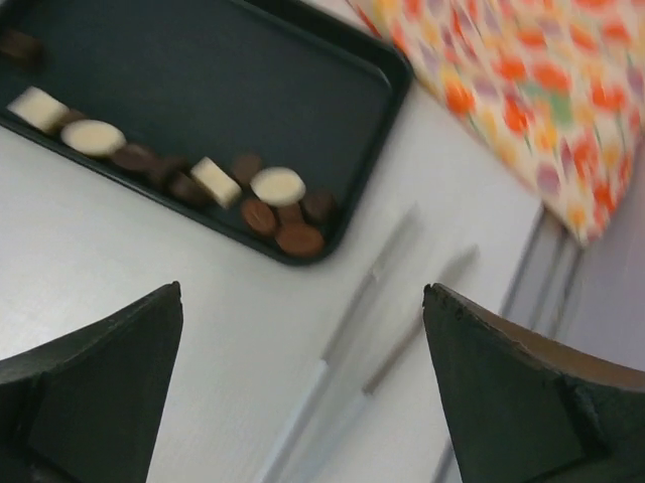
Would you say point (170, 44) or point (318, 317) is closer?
point (318, 317)

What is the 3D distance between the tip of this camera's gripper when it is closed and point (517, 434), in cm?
8.1

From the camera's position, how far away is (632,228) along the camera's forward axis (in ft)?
1.396

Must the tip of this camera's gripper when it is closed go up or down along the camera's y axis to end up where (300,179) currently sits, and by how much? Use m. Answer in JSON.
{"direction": "up", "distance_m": 0.071}

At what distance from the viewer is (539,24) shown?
1.521 ft

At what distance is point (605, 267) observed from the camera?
1.405ft

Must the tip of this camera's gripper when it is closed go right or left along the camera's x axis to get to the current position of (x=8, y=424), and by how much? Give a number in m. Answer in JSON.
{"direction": "left", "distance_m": 0.038}

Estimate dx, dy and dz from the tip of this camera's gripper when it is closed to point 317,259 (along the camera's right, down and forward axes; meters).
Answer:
(0.003, -0.004, 0.188)

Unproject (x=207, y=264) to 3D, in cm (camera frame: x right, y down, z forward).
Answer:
(-9.1, 1.8, 33.8)

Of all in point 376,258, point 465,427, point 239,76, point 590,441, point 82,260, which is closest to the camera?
point 590,441

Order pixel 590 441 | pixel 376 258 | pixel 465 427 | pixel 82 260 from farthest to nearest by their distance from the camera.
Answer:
1. pixel 376 258
2. pixel 82 260
3. pixel 465 427
4. pixel 590 441

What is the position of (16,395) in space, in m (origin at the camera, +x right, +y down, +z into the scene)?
(-0.046, 0.023, 0.063)

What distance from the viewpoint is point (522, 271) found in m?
0.403

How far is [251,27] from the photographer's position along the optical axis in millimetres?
416

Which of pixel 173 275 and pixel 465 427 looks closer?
pixel 465 427

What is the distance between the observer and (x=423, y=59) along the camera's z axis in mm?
410

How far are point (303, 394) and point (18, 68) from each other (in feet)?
1.166

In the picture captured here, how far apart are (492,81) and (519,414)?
1.328 ft

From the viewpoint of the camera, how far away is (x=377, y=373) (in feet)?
1.114

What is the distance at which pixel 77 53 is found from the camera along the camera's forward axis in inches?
14.54

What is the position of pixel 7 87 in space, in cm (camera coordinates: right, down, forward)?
(-26.0, -12.8, 34.7)

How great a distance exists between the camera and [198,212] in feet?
1.076

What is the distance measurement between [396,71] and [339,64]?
0.056 metres

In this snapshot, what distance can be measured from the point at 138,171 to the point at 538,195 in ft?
1.178

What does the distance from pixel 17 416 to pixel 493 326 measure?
9.5cm

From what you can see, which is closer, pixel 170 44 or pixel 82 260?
pixel 82 260

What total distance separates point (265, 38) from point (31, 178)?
0.241m
